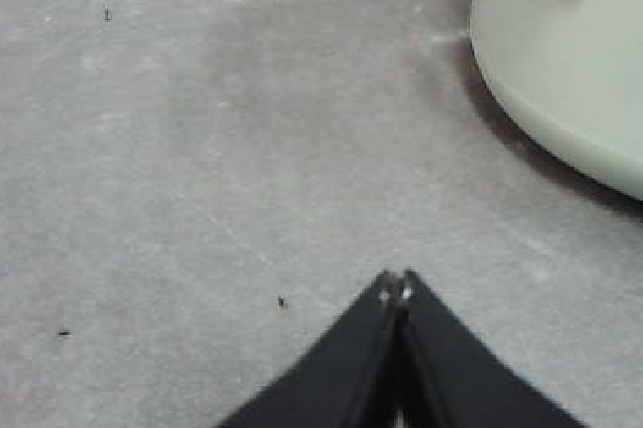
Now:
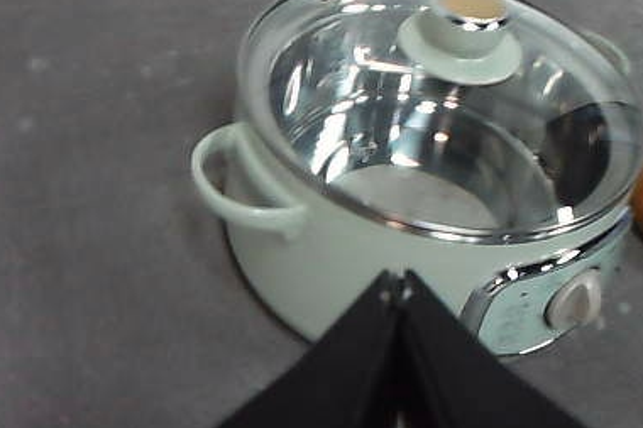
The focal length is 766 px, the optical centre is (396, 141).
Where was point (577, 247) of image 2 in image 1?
out of view
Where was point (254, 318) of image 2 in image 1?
[516, 170]
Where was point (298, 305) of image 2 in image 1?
[594, 112]
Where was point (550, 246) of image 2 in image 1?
out of view
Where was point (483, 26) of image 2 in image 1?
out of view
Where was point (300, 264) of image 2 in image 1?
[600, 27]
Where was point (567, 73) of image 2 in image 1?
out of view
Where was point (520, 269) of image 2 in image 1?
out of view
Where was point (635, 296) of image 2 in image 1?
out of view
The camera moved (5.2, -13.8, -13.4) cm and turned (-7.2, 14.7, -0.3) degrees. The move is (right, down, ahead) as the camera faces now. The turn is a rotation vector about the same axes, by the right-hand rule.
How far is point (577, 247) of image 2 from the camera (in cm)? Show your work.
Same point in image 1: out of view, so can't triangulate
Depth ≈ 38.6 cm
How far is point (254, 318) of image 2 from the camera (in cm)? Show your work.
Same point in image 1: (516, 170)
Lens distortion: small
Corrected for the turn = (516, 170) rotated by (7.2, -14.7, 0.3) degrees = (318, 73)
Disparity in y = 73 − 318 = -245 px
Pixels from centre = 73 − 141 = -68 px
Depth = (focal length × move down − pixels from centre × move ahead) / disparity = (766 × (-13.8) − (-68) × (-13.4)) / (-245) = (-10570.8 − 911.2) / (-245) = -11482 / (-245) = 46.9 cm
